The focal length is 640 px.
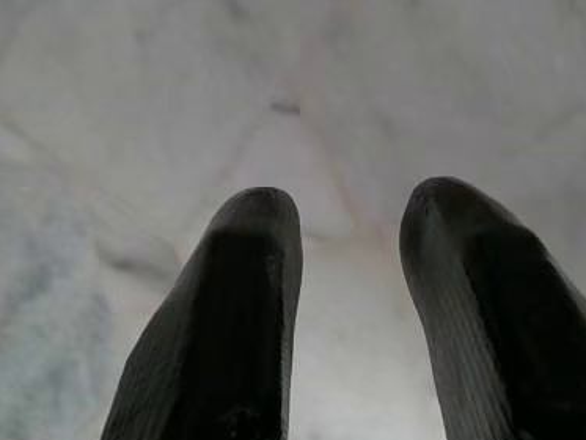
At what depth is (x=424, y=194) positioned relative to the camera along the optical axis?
9.9 centimetres

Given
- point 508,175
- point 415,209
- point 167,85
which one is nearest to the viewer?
point 415,209

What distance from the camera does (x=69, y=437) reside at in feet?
2.644

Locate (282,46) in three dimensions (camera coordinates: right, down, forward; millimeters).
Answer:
(-13, -203, 732)

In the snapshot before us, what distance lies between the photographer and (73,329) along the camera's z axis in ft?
2.613

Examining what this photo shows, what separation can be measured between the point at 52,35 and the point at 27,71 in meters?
0.057

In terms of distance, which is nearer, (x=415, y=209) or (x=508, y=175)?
(x=415, y=209)

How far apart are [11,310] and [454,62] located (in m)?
0.618

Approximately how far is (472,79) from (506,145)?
3.19 inches

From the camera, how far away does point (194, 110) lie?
76.1 cm

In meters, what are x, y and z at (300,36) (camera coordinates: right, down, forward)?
(0.009, -0.212, 0.726)

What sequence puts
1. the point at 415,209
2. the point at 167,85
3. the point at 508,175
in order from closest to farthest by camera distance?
the point at 415,209 → the point at 508,175 → the point at 167,85

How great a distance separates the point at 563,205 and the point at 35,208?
0.628m

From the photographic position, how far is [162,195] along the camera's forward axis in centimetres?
76.8

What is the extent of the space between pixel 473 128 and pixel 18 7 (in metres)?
0.601

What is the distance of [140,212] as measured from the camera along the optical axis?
0.774m

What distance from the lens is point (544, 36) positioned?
670 millimetres

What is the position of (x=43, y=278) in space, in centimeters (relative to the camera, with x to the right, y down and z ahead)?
(-31.0, 7.2, 80.8)

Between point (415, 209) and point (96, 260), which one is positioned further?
point (96, 260)

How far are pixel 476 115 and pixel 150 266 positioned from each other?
415mm

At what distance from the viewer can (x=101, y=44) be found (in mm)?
802

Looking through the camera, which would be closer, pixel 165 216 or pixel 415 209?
pixel 415 209

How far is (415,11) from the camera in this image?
2.282 ft
